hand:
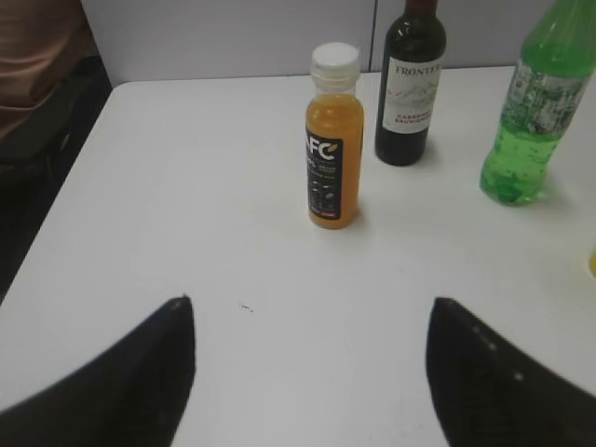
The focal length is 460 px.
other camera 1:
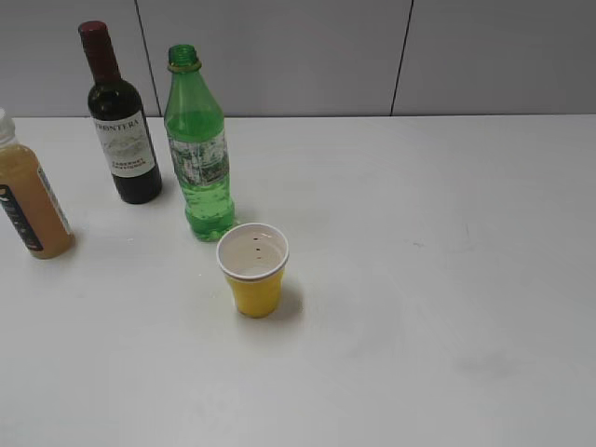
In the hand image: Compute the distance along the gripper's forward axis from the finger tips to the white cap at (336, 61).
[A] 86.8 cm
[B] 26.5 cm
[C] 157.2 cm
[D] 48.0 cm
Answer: B
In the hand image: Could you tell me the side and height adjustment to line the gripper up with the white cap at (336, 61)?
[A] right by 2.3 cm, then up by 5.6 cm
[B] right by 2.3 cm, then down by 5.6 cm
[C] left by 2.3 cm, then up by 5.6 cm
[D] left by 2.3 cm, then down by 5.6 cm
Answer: A
